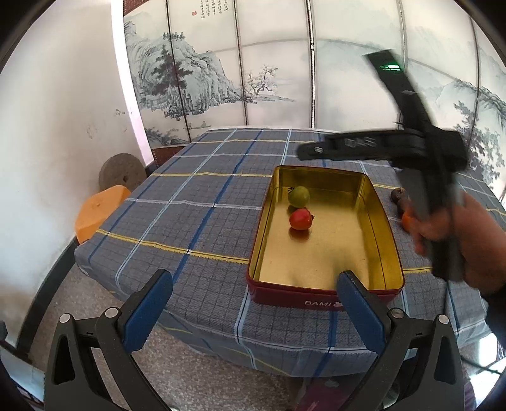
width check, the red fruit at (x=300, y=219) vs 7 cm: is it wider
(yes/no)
no
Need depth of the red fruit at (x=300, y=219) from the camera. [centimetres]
27.3 cm
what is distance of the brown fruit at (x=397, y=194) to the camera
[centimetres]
30.7 cm
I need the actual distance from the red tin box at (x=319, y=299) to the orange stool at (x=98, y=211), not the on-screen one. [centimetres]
89.3 cm
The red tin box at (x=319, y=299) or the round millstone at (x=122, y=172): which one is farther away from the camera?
the round millstone
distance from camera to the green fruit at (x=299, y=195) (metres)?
0.318 m
